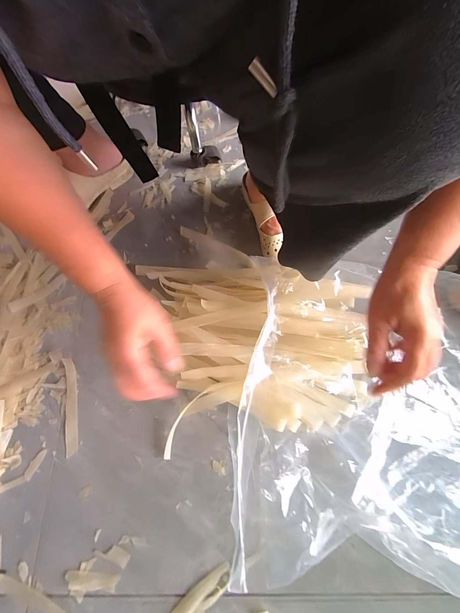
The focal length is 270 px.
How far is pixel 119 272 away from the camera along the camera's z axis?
0.979 feet

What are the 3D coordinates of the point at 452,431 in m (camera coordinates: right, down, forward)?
(0.275, 0.154, 0.334)

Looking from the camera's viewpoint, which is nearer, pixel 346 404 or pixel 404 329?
pixel 404 329

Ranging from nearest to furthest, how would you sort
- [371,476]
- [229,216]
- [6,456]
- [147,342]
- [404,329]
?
[404,329] < [147,342] < [371,476] < [6,456] < [229,216]

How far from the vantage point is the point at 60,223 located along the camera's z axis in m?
0.266

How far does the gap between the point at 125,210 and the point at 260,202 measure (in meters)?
0.298

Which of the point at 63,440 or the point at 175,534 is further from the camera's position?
the point at 63,440

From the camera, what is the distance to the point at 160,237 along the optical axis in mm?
767

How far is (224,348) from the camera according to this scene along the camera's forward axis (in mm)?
384

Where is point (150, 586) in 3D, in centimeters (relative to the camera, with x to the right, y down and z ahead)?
(-9.9, 34.8, 33.6)

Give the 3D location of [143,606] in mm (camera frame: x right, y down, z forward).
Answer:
(-105, 365, 329)

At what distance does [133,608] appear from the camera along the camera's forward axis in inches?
12.96

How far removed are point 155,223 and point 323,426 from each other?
0.650 m

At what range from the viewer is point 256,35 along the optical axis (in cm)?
15.1

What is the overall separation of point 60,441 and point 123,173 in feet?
1.720

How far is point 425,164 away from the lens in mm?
138

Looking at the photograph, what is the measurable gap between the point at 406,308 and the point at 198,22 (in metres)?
0.268

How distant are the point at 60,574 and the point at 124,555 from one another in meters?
0.085

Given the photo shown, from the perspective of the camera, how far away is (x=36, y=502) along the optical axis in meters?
0.381

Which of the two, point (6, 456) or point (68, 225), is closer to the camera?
point (68, 225)

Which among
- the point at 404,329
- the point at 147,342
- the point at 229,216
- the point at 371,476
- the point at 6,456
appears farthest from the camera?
the point at 229,216

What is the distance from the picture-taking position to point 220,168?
584 mm

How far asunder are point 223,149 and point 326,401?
562 millimetres
